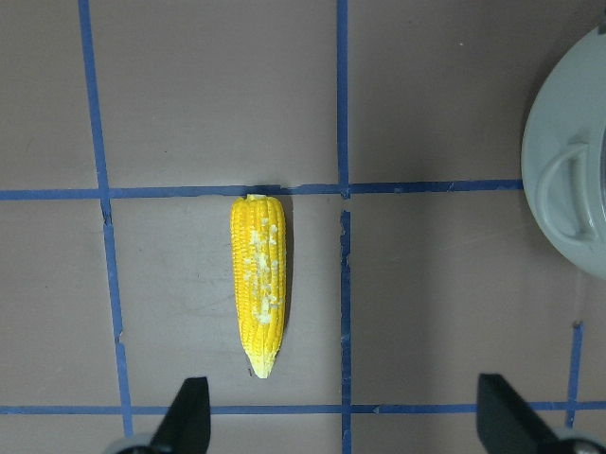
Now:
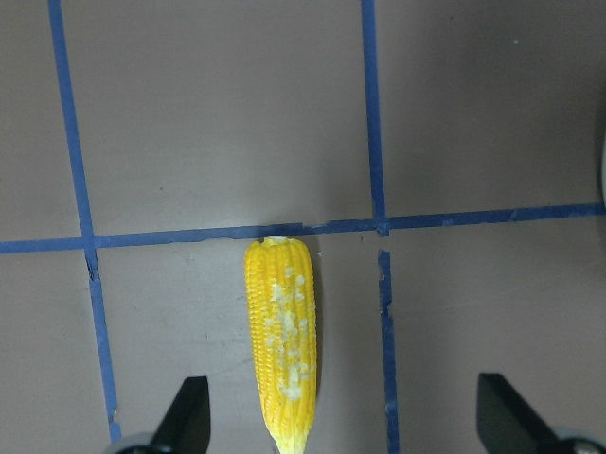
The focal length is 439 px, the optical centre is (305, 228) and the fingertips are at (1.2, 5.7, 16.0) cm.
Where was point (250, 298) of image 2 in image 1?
[233, 242]
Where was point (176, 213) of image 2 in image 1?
[177, 172]
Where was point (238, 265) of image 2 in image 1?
[226, 217]
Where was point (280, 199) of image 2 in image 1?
[263, 164]
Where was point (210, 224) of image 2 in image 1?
[205, 183]
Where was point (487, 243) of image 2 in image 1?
[429, 208]
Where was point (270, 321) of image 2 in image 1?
[248, 260]
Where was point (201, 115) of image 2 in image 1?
[200, 93]
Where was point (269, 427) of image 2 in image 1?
[245, 346]
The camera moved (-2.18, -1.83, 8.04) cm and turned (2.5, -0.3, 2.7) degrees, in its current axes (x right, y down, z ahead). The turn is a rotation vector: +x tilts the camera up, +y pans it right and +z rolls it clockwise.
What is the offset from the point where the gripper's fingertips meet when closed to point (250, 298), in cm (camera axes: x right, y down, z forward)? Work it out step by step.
Match in image 1: (233, 242)
Lens distortion: small
Corrected for the turn = (233, 242) rotated by (-2.5, 0.3, -2.7) degrees = (236, 265)
Disparity in y = 265 − 298 = -33 px
Pixels from centre = 265 − 228 = 37 px
Depth = (focal length × move down − pixels from centre × move ahead) ÷ disparity = (439 × (-1.83) − 37 × 8.04) ÷ (-33) = (-803.37 − 297.48) ÷ (-33) = -1100.85 ÷ (-33) = 33.4 cm
Right of the camera = (x − centre x) × depth ÷ focal length = (250 − 305) × 33.4 ÷ 439 = -4.2 cm
Down from the camera = (y − centre y) × depth ÷ focal length = (298 − 228) × 33.4 ÷ 439 = 5.3 cm
Offset = (right, down, depth) − fingertips = (-4.2, 5.3, 33.4) − (1.2, 5.7, 16.0) = (-5.4, -0.4, 17.4) cm
Between the fingers? no
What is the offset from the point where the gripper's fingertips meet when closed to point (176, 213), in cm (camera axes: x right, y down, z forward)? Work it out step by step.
Match in image 1: (177, 172)
Lens distortion: small
Corrected for the turn = (177, 172) rotated by (-2.5, 0.3, -2.7) degrees = (178, 197)
Disparity in y = 197 − 213 = -16 px
Pixels from centre = 197 − 228 = -31 px
Depth = (focal length × move down − pixels from centre × move ahead) ÷ disparity = (439 × (-1.83) − (-31) × 8.04) ÷ (-16) = (-803.37 − (-249.24)) ÷ (-16) = -554.13 ÷ (-16) = 34.6 cm
Right of the camera = (x − centre x) × depth ÷ focal length = (176 − 305) × 34.6 ÷ 439 = -10.2 cm
Down from the camera = (y − centre y) × depth ÷ focal length = (213 − 228) × 34.6 ÷ 439 = -1.2 cm
Offset = (right, down, depth) − fingertips = (-10.2, -1.2, 34.6) − (1.2, 5.7, 16.0) = (-11.4, -6.9, 18.6) cm
Between the fingers? no
